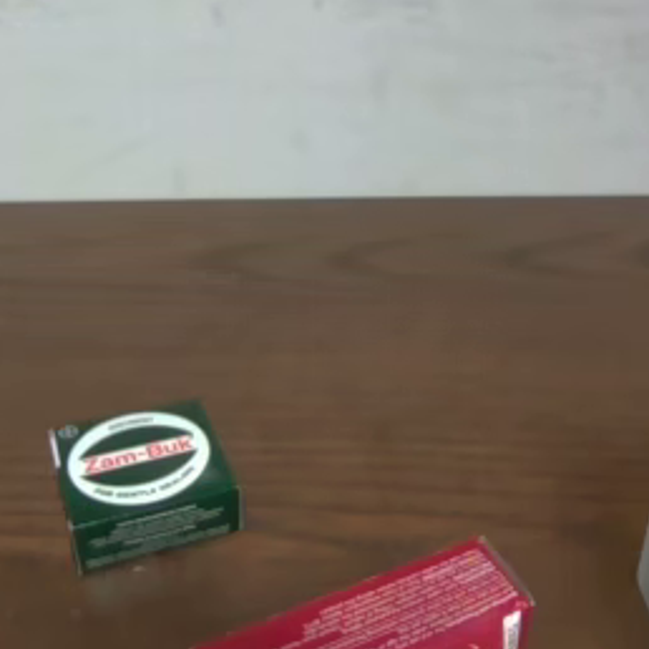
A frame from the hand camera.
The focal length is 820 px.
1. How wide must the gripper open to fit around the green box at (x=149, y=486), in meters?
0.062
